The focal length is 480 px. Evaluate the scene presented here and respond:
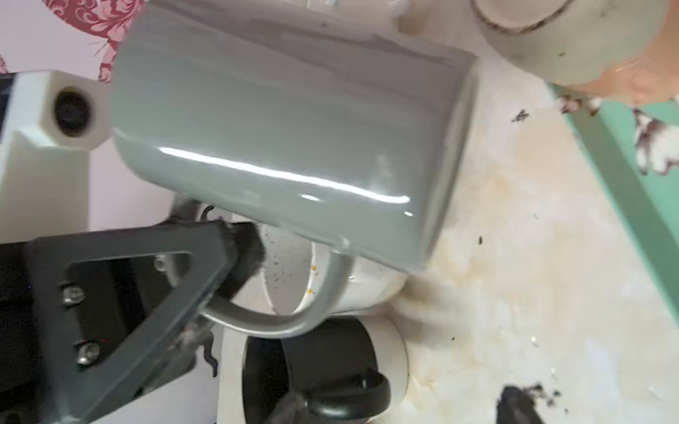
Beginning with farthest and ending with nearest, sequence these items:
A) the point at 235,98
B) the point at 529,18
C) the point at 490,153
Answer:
the point at 490,153, the point at 529,18, the point at 235,98

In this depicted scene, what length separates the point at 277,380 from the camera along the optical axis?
39.8 cm

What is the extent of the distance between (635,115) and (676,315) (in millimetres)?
90

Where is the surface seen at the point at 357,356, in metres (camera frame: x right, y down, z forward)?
(0.016, 0.093, 0.356)

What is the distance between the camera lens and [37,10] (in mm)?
661

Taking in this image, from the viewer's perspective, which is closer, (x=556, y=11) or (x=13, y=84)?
(x=556, y=11)

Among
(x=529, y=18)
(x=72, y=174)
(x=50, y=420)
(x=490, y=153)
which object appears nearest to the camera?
(x=529, y=18)

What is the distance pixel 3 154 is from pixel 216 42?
12.4cm

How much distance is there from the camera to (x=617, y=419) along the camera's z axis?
23.8cm

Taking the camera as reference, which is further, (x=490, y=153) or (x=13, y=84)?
(x=490, y=153)

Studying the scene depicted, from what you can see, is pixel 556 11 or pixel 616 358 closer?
pixel 556 11

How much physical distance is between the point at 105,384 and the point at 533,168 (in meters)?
0.233

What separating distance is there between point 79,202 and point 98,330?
0.218 ft

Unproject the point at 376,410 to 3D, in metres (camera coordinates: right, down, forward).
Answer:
(0.025, 0.113, 0.314)

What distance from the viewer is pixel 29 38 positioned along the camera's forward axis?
2.175 feet

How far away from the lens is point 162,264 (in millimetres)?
215

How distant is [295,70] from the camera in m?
0.136

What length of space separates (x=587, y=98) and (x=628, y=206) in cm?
6.2

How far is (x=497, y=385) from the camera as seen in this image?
0.999ft

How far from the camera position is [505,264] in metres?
0.298

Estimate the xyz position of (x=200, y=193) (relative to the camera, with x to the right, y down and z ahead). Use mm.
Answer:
(-44, -7, 162)

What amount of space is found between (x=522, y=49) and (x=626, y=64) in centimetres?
4.0

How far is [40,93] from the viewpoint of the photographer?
0.211m
